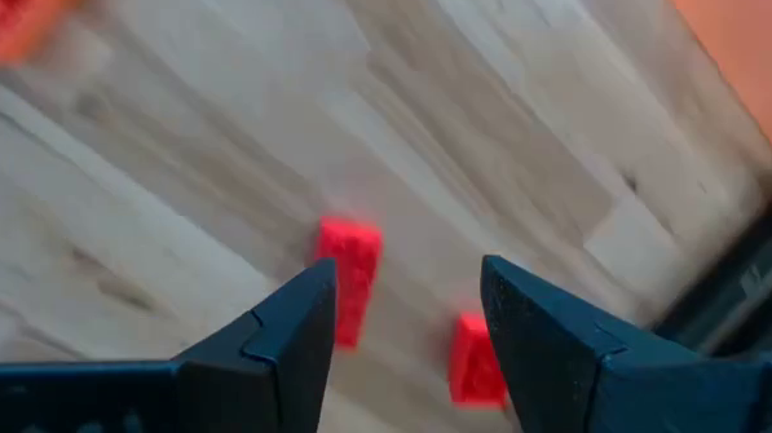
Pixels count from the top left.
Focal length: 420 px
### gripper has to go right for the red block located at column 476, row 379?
yes

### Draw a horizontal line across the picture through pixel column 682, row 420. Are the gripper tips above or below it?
The gripper tips appear above pixel column 682, row 420 in the picture.

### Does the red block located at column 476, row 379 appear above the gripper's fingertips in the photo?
No.

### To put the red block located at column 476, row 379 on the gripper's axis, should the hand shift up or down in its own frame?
Move down.

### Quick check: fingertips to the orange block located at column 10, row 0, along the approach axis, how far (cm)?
Around 8.3 cm to go.

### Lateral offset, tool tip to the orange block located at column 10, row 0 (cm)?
It's 15.2 cm left.

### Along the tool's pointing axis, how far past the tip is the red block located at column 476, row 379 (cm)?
About 9.7 cm, forward only.

